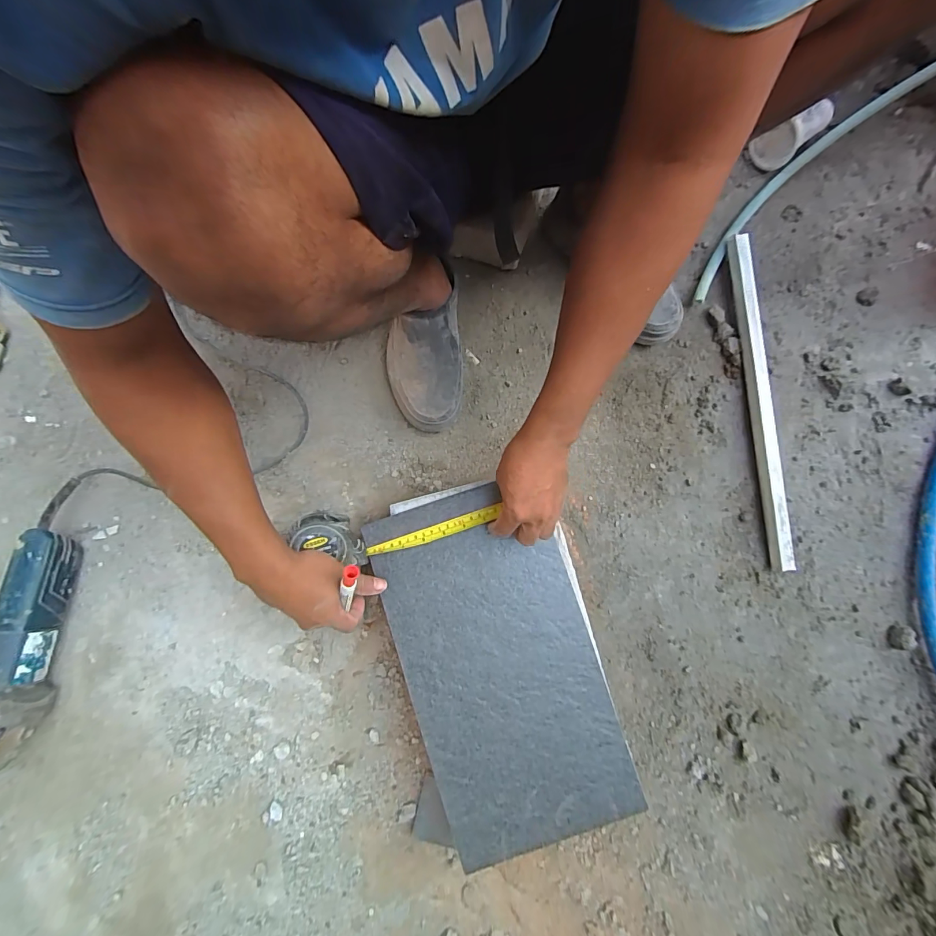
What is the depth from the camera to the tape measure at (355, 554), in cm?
48.4
